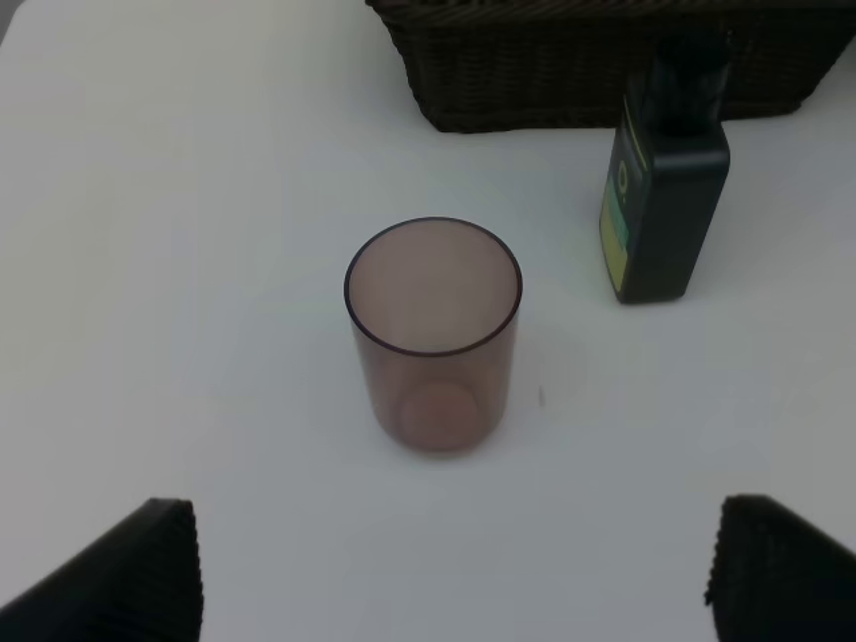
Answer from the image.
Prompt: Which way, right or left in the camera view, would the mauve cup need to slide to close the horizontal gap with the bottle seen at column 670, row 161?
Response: right

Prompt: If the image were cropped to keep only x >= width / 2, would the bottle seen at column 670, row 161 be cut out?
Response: no

